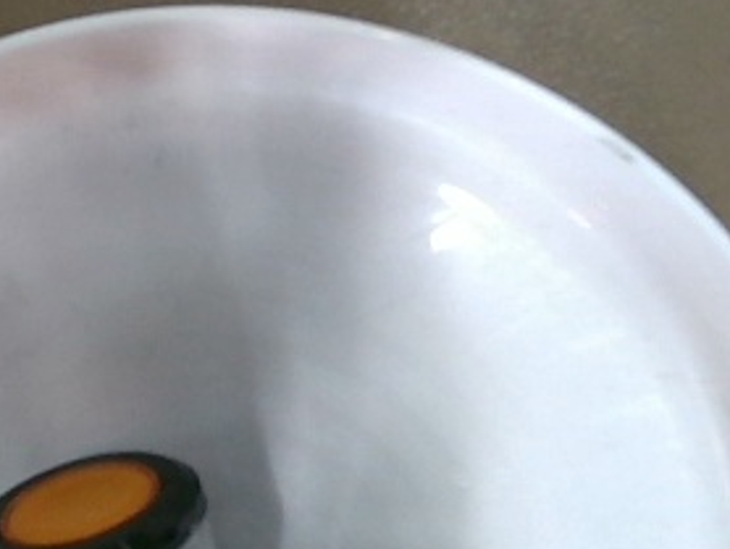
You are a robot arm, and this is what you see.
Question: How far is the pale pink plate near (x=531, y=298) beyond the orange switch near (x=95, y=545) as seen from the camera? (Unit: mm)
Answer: 25 mm

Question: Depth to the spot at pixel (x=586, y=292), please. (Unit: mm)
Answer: 148 mm

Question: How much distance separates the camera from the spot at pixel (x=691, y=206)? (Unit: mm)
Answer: 138 mm

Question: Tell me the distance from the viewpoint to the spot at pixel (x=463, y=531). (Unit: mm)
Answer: 158 mm

